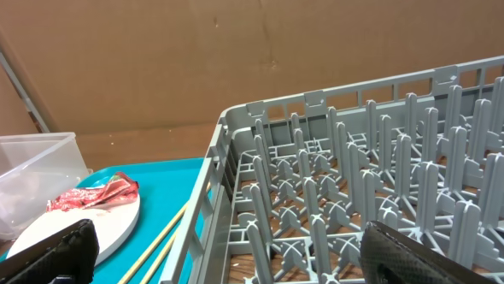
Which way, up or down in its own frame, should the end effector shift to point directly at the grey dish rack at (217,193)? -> It's down.
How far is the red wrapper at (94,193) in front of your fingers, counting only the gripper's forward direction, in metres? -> I'd say 0.287 m.
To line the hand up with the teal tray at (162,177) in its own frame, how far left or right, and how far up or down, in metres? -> Move the gripper 0.123 m left and 0.214 m down.
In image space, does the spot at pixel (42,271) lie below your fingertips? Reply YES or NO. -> YES.
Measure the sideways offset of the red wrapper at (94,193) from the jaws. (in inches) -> Looks like 8.5 in left.
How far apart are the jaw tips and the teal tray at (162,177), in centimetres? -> Around 43.4 cm, I'd say.
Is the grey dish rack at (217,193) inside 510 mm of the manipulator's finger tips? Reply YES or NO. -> YES
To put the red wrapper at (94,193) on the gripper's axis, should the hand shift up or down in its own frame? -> Move the gripper down.
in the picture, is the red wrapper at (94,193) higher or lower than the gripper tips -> The red wrapper at (94,193) is higher in the picture.
